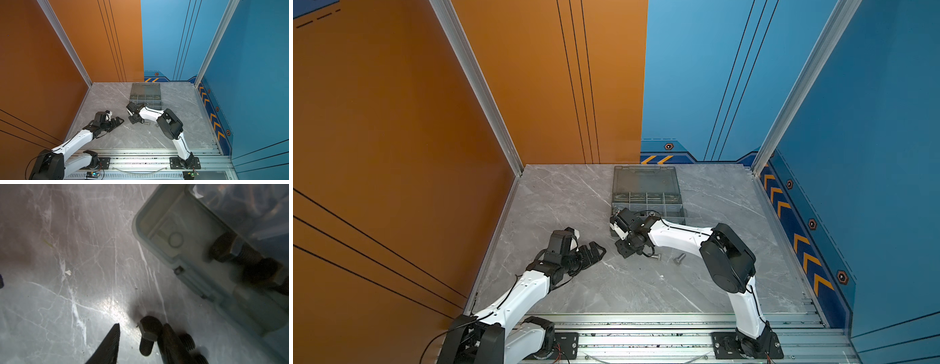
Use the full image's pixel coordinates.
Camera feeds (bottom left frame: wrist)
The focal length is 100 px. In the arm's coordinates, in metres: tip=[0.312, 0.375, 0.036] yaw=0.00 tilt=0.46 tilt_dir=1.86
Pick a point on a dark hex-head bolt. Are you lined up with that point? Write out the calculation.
Dark hex-head bolt: pixel (149, 330)
Where the gripper would land: (140, 326)
Offset right in the image ~ 0.009 m
Offset up in the image ~ -0.001 m
Image right, in the arm's axes = (cos(yaw), sin(yaw)) = (cos(0.00), sin(0.00)) = (1.000, 0.000)
Image up, in the arm's axes = (-sin(yaw), cos(yaw)) = (0.000, 1.000)
Move = offset right * image right + offset up * image up = 0.009 * (1.000, 0.000) + (-0.001) * (0.000, 1.000) = (0.009, -0.001) m
New position = tip + move = (0.312, 0.375) + (0.009, -0.001) = (0.321, 0.374) m
Distance to move = sqrt(0.009**2 + (-0.001)**2) = 0.009 m
Lined up (within 0.02 m)? 0.009 < 0.02, so yes
